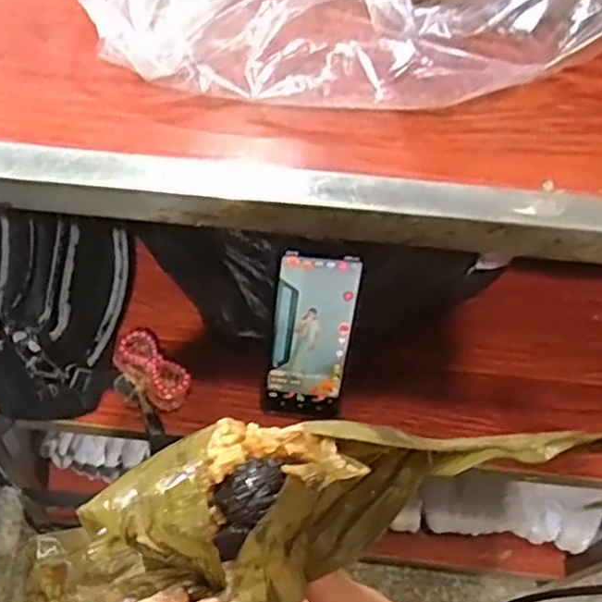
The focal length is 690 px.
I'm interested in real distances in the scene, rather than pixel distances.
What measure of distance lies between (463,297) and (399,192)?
1.212 feet

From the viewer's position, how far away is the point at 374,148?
451 mm

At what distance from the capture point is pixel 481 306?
788 mm

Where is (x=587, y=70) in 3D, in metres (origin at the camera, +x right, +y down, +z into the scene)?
(0.167, -0.131, 0.515)

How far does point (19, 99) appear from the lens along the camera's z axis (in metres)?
0.43

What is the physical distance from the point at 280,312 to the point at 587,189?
0.27 meters

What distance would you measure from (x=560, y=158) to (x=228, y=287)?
1.002 feet

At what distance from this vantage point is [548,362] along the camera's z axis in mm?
791

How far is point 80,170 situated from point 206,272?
0.916ft

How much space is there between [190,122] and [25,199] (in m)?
0.11

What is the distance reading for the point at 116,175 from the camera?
1.333 ft

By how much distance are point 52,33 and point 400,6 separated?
21.6cm

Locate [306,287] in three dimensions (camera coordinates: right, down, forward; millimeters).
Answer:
(-1, -7, 643)

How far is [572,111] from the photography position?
1.614ft

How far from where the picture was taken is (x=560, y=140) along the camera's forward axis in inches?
18.70

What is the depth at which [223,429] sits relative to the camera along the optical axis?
20.7 centimetres

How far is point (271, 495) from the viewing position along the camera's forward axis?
0.20m

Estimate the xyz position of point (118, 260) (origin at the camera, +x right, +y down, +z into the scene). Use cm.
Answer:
(-17.8, -3.7, 66.4)
